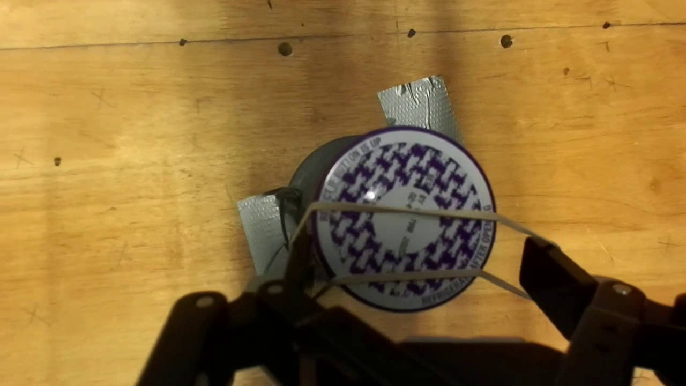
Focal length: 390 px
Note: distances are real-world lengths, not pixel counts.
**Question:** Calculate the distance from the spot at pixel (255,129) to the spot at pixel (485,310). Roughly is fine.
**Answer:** Approximately 21 cm.

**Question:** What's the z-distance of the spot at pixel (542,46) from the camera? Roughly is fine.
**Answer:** I'd say 29 cm.

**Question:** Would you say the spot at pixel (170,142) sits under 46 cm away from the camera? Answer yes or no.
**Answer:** Yes.

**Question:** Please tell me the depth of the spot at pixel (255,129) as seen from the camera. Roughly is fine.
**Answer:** It's 27 cm away.

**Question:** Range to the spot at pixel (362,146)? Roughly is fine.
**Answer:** I'd estimate 14 cm.

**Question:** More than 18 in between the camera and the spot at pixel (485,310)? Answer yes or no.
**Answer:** No.

